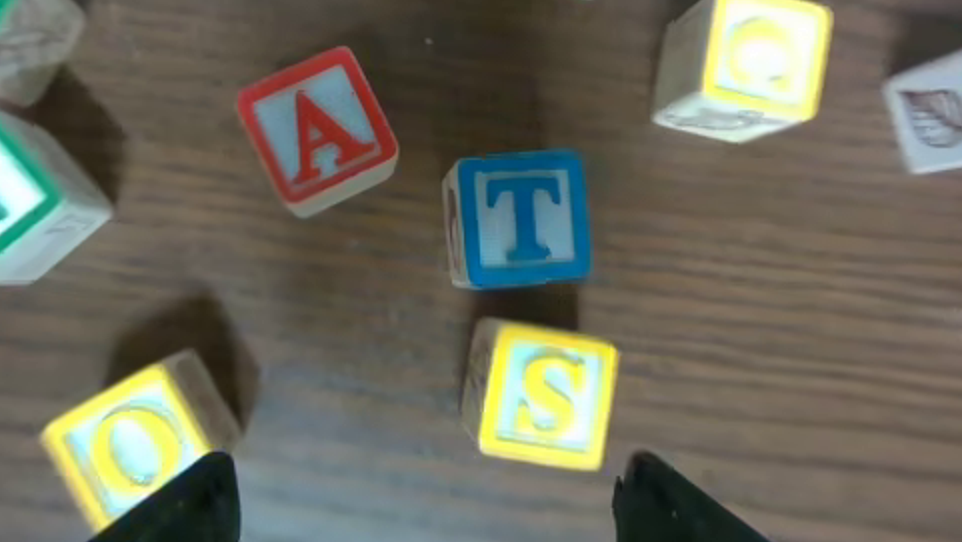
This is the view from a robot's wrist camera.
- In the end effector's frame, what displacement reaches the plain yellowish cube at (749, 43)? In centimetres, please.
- 8.1 cm right, 5.0 cm up, 9.5 cm forward
